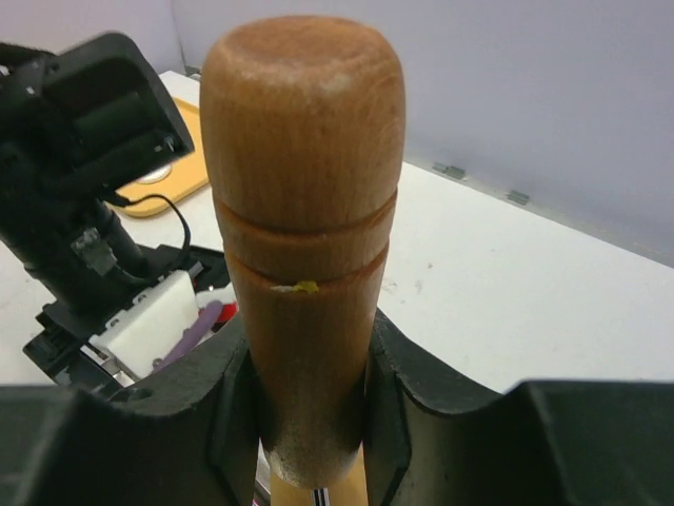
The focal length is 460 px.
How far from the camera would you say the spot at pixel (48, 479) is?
approximately 33 millimeters
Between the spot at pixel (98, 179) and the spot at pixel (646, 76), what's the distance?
approximately 497 millimeters
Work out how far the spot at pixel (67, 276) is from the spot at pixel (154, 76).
approximately 124 millimeters
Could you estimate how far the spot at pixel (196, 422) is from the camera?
approximately 62 millimeters
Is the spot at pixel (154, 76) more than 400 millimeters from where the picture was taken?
no
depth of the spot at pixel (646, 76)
approximately 451 millimeters
